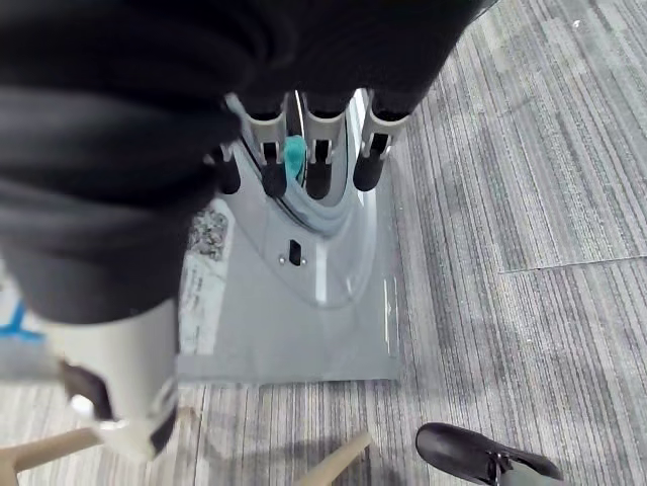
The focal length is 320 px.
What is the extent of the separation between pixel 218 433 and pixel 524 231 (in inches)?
28.43

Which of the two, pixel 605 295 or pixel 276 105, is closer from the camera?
pixel 276 105

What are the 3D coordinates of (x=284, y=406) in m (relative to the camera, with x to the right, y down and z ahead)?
(-0.064, 0.291, 0.636)

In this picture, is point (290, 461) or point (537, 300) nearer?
point (537, 300)

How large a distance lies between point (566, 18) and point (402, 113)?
0.838 m

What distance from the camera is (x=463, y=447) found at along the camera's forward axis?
1.566ft

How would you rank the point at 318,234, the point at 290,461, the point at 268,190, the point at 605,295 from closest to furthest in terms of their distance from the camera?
the point at 268,190, the point at 318,234, the point at 605,295, the point at 290,461

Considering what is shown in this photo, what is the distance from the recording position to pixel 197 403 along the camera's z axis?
737mm

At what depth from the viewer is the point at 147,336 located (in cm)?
6.7

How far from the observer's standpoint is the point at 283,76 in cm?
6.7

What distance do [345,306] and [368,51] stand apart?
306 millimetres

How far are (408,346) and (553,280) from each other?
25.4 centimetres

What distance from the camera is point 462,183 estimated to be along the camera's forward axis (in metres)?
0.630

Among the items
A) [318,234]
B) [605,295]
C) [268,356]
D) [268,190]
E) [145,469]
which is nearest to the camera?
[268,190]

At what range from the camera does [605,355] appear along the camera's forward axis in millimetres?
452

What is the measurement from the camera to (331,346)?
0.307 m

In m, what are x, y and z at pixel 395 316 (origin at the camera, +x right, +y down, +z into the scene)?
(0.148, 0.103, 0.591)

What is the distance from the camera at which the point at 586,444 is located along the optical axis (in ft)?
1.415

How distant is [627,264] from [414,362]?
35.1 centimetres

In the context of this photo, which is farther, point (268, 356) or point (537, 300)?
point (537, 300)

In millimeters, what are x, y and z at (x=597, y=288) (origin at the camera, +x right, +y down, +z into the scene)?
(426, 40, 479)

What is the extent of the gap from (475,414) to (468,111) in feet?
1.936

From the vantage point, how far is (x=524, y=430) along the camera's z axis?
467 millimetres
